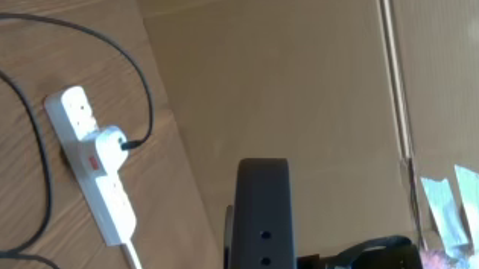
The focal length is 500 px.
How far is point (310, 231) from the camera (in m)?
1.08
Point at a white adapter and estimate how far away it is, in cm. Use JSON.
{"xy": [98, 155], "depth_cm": 57.1}
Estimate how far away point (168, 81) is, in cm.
96.3
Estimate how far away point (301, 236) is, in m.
1.09
